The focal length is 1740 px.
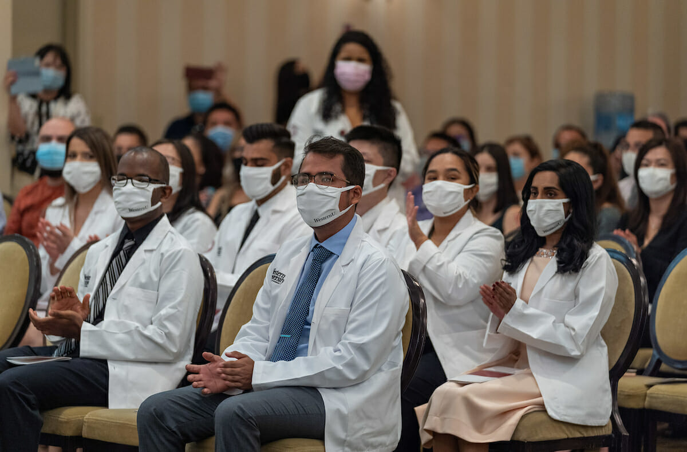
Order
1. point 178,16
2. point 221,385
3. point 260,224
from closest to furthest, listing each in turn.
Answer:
point 221,385
point 260,224
point 178,16

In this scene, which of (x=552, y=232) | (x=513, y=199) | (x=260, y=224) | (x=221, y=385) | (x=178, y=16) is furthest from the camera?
(x=178, y=16)

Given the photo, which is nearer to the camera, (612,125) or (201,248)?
(201,248)

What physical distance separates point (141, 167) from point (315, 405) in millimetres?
2032

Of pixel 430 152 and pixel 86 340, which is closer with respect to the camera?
pixel 86 340

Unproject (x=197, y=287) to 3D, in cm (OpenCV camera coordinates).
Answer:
(-58, 24, 688)

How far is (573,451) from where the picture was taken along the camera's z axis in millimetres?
6582

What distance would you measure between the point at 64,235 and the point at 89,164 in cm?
79

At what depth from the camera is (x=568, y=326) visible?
6.41m

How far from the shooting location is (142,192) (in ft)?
23.4

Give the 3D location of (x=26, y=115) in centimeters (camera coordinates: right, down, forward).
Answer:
(-232, -81, 1271)

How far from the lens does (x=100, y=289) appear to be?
7.11 meters

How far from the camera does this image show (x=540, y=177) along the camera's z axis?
22.8 ft

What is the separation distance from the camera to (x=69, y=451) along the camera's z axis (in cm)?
646

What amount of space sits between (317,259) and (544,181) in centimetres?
121

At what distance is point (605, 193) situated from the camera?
10266 mm

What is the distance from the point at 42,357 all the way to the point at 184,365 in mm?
599

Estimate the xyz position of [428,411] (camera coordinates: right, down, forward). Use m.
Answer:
(0.32, 0.70, 6.54)

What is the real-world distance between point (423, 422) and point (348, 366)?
113 centimetres

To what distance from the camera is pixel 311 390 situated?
5613 mm

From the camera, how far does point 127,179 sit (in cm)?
717

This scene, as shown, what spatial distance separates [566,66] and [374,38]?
254 centimetres

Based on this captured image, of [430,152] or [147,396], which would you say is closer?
[147,396]
